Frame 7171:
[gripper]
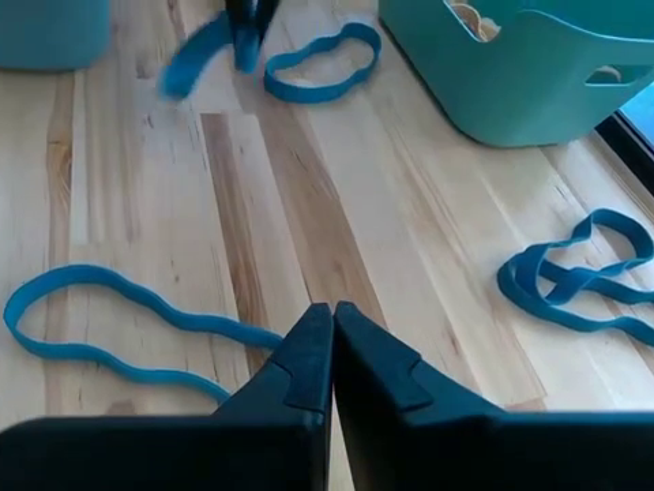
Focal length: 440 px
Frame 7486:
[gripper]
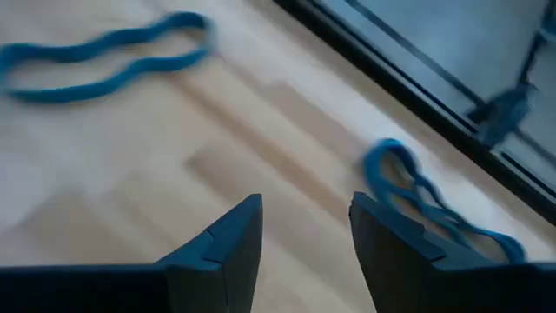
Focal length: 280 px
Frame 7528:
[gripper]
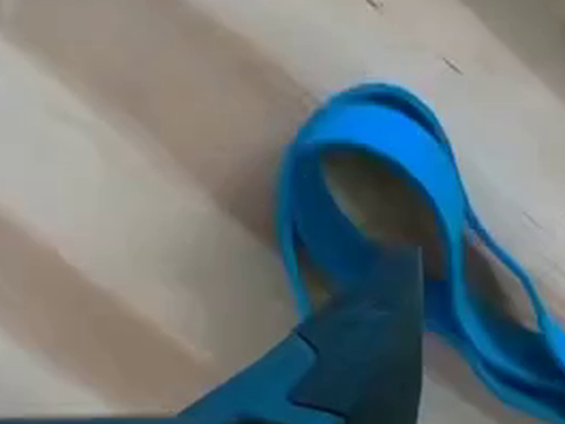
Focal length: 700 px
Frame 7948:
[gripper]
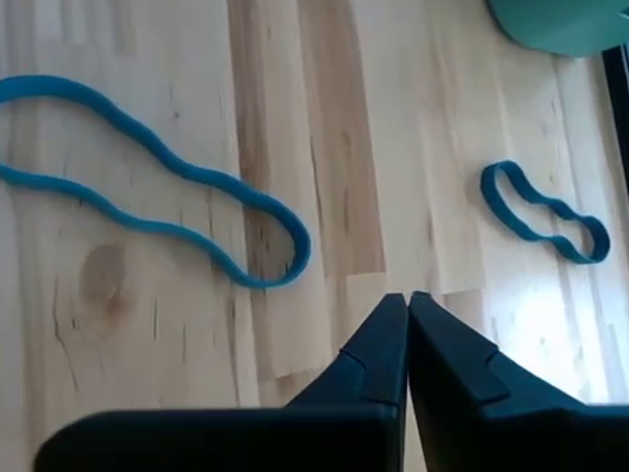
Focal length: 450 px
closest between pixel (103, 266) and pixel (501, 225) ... Pixel (103, 266).
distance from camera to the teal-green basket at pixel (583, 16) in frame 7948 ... 0.321 m.
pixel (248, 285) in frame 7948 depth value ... 0.234 m.
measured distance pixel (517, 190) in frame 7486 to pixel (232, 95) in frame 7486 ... 0.288 m.
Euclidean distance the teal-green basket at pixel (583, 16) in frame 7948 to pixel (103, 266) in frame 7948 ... 0.365 m.
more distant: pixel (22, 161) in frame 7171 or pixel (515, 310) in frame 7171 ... Pixel (515, 310) in frame 7171.
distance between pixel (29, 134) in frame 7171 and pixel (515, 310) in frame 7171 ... 0.343 m.
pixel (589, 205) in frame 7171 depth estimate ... 0.398 m.
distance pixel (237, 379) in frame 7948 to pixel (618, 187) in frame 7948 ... 0.411 m.
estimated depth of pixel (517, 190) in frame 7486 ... 0.274 m.
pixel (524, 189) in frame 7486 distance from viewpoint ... 0.270 m.
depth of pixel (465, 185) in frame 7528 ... 0.161 m.
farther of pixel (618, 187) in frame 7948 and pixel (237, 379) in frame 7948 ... Pixel (618, 187) in frame 7948.
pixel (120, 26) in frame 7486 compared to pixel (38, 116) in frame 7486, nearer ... Pixel (38, 116) in frame 7486.
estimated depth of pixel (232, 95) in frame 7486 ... 0.235 m.
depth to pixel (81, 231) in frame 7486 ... 0.173 m.
